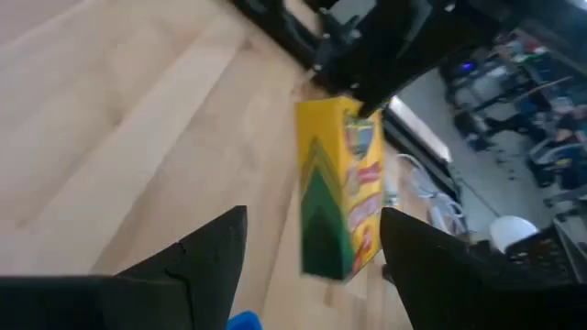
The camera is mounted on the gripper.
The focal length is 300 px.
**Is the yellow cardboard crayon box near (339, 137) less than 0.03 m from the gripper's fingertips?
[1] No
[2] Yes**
1

